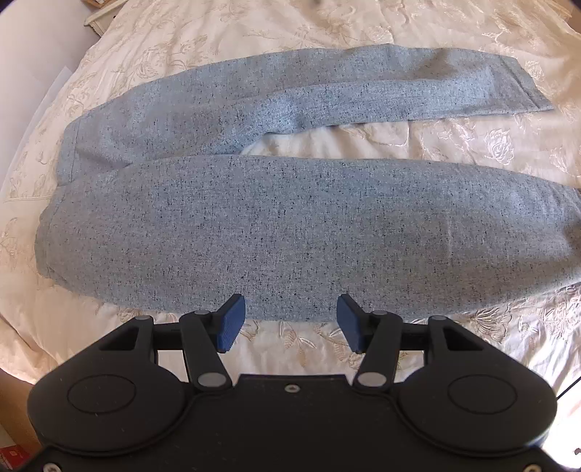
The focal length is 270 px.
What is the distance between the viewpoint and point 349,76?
0.319 meters

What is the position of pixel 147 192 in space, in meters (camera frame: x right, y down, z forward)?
(-0.167, -0.052, 0.272)

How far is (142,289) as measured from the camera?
26.3 centimetres

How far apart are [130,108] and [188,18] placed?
0.319 meters

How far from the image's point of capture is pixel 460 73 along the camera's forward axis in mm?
281

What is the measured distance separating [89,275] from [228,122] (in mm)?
263

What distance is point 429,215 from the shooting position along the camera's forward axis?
249 millimetres

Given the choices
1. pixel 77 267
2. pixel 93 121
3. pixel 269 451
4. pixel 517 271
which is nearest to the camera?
pixel 269 451

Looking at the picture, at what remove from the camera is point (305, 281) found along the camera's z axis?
256mm

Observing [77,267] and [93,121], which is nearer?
[77,267]

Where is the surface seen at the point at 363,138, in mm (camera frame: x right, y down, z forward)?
(82, -116, 295)

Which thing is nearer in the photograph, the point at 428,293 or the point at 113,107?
the point at 428,293

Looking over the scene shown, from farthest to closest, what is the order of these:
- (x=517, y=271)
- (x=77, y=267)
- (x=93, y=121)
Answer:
(x=93, y=121)
(x=77, y=267)
(x=517, y=271)

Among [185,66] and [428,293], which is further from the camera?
[185,66]

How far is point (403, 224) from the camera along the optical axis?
0.813 feet

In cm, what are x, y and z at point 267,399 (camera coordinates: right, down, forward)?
(-0.6, 3.8, 5.5)

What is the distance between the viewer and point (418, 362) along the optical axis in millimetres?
224

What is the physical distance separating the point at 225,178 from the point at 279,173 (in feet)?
0.184

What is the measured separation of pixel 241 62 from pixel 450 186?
1.143 ft

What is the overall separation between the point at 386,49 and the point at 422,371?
0.435m

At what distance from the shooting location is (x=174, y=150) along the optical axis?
301mm

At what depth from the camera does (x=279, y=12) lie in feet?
1.290

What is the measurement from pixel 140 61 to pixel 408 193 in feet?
1.882
